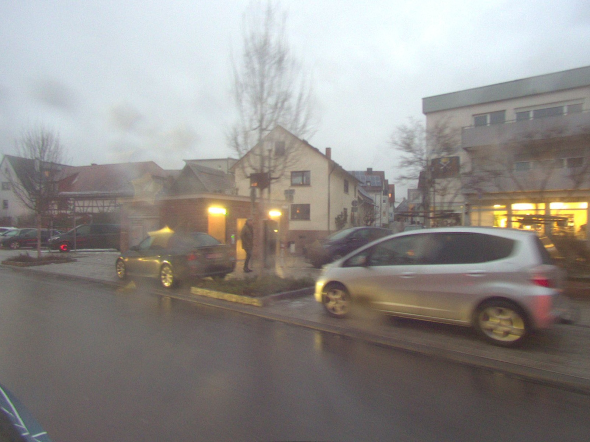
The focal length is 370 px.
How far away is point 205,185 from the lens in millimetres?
42882

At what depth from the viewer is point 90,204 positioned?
48.9 meters

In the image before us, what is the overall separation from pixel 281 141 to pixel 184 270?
3.82 meters

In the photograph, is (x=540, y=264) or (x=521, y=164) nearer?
(x=540, y=264)

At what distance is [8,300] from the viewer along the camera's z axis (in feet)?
26.8

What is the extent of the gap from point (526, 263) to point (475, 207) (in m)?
21.2

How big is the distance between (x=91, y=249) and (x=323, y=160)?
1766 cm

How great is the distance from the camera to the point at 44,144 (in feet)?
56.1

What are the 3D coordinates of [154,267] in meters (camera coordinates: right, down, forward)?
(-3.75, 1.19, 9.86)

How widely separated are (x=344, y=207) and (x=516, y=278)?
1185 inches

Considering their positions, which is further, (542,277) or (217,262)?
(217,262)

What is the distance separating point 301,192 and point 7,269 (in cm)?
1945

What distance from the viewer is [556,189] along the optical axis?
1985 cm

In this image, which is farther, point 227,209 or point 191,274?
point 227,209

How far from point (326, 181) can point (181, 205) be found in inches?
588

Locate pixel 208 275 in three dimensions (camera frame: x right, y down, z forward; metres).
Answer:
(-2.20, 1.34, 9.37)

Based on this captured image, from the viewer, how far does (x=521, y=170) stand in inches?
820

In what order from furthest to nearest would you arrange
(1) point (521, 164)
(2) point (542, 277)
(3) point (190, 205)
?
(1) point (521, 164) → (3) point (190, 205) → (2) point (542, 277)

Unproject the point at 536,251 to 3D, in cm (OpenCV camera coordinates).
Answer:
(298, 37, 448)

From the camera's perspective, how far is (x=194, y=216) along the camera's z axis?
15862mm

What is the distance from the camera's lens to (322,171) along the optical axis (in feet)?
96.0

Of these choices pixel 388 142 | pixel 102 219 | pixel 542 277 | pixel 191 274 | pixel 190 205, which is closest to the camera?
pixel 542 277

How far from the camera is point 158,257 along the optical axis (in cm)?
975
